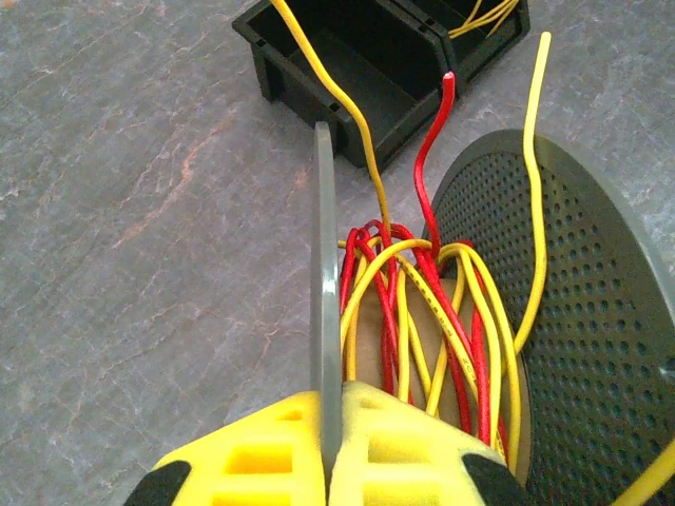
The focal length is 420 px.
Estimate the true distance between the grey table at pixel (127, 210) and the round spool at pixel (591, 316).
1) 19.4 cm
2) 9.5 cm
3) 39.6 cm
3
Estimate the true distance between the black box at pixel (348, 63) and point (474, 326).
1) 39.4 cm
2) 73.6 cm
1
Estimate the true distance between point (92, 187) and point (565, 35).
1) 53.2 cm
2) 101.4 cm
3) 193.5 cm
1
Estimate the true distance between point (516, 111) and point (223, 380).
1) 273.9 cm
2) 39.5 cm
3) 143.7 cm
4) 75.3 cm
2
